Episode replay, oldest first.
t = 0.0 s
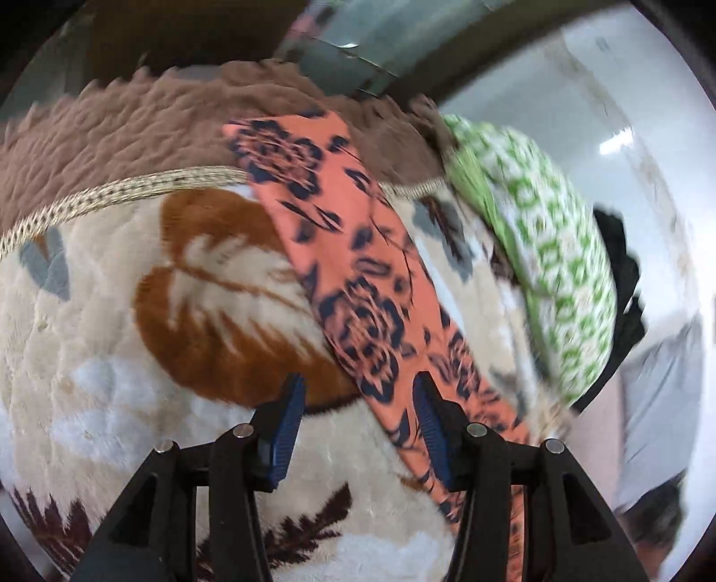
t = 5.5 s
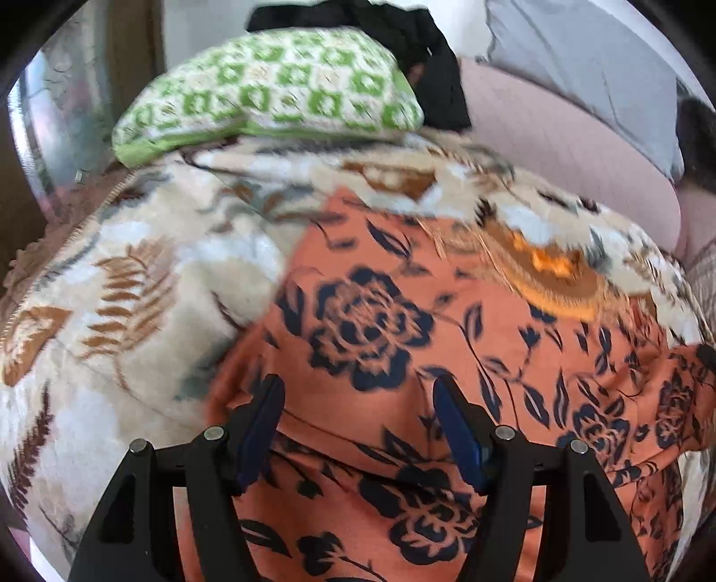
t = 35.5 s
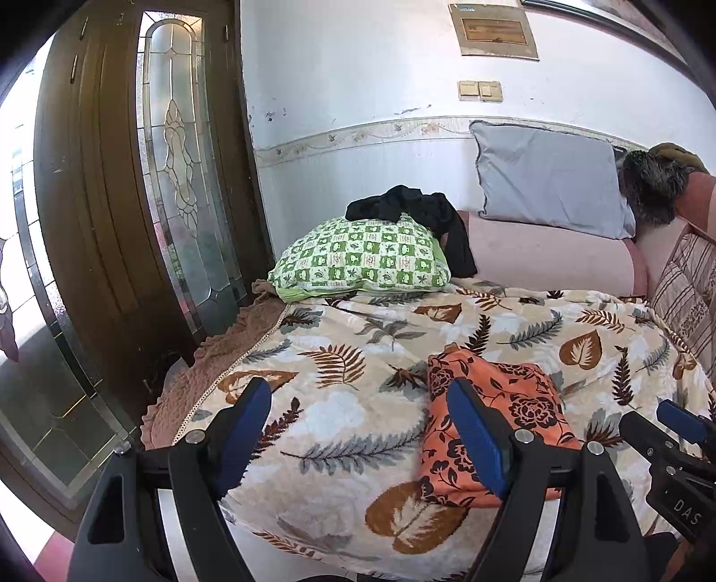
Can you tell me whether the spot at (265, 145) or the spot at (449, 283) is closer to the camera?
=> spot at (449, 283)
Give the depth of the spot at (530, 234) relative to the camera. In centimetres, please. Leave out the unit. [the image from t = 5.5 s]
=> 26.7
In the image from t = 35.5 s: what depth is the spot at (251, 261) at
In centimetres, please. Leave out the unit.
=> 125.4
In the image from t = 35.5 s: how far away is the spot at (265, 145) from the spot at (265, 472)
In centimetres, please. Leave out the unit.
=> 139.4
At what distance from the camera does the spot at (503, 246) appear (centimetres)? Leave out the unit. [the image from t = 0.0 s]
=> 35.1
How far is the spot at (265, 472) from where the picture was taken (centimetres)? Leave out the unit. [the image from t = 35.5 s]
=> 34.2
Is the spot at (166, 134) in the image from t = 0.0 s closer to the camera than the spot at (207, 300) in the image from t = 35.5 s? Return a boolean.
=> True
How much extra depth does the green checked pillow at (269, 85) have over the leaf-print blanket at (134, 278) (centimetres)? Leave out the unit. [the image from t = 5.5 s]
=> 6.4
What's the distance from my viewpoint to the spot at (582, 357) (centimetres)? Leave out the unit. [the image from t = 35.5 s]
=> 45.0
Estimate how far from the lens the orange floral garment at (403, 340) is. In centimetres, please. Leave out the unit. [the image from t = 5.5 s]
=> 15.4
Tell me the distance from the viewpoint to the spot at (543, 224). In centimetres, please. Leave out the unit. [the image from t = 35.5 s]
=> 70.9
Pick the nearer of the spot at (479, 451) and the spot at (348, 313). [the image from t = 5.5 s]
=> spot at (479, 451)
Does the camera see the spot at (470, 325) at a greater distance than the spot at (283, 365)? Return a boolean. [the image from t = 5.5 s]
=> True
